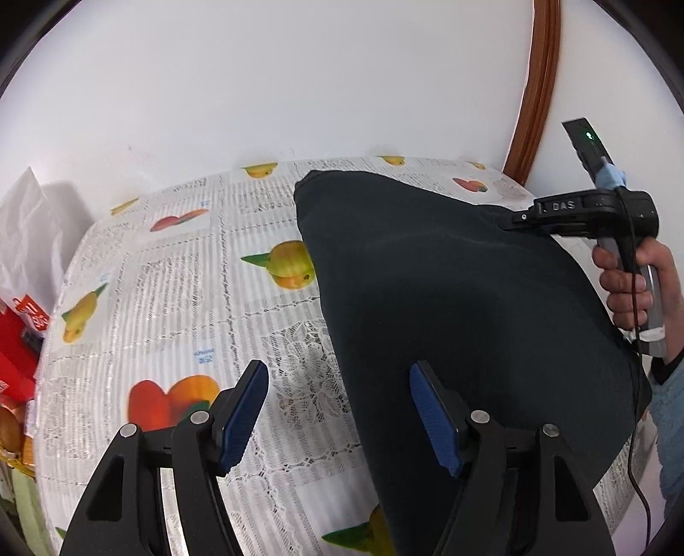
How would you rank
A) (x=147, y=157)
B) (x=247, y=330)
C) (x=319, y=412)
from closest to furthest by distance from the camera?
(x=319, y=412) → (x=247, y=330) → (x=147, y=157)

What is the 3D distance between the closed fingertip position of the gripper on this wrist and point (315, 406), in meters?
0.05

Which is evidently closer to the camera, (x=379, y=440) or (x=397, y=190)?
(x=379, y=440)

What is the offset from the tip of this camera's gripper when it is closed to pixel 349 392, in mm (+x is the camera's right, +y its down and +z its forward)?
(5, 17, 4)

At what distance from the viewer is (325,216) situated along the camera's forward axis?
226 mm

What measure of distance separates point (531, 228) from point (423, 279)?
170mm

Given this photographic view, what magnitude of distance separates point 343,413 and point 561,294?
205 mm

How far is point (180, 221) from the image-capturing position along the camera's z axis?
11.19 inches

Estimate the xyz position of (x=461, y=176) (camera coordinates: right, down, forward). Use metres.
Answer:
(0.237, -0.232, 0.433)

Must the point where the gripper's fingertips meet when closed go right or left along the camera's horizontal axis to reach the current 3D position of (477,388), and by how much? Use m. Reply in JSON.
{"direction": "right", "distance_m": 0.076}

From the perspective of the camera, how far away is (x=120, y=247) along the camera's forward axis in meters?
0.25

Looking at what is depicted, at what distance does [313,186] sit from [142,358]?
0.23 m

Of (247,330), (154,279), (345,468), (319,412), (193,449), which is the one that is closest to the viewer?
(193,449)

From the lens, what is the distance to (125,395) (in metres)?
0.15

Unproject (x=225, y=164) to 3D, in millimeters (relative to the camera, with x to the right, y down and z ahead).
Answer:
(-187, -218, 368)

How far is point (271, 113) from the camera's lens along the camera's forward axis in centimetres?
33.3

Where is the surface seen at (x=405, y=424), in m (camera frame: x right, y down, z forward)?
(0.031, 0.060, 0.112)

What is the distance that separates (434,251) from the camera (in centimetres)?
18.4

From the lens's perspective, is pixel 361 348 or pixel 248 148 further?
pixel 248 148

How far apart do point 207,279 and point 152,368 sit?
0.10 m

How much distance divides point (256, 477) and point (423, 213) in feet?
0.80

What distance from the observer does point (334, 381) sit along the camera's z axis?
0.575ft

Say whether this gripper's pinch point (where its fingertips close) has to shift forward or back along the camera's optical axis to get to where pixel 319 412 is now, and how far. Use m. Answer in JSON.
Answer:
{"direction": "forward", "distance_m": 0.030}

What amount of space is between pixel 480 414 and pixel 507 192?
1.699 ft

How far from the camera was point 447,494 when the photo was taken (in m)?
0.09

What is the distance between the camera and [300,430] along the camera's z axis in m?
0.15
